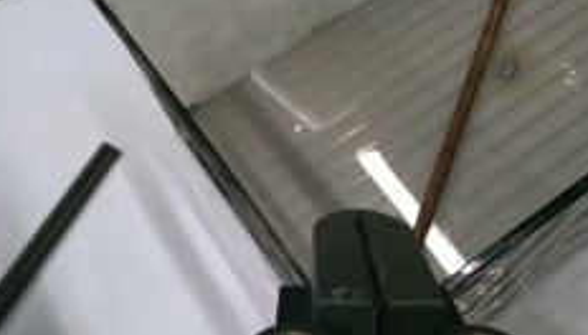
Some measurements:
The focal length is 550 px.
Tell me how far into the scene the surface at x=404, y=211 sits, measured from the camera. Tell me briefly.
Maybe 20.8cm.
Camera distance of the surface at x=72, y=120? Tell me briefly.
26.4cm, roughly.
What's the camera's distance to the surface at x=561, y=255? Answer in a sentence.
I'd estimate 17.5cm.
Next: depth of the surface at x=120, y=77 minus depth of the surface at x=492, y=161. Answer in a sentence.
That's about 6.1cm.
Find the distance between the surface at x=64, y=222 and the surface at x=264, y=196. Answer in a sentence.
The distance is about 8.6cm.
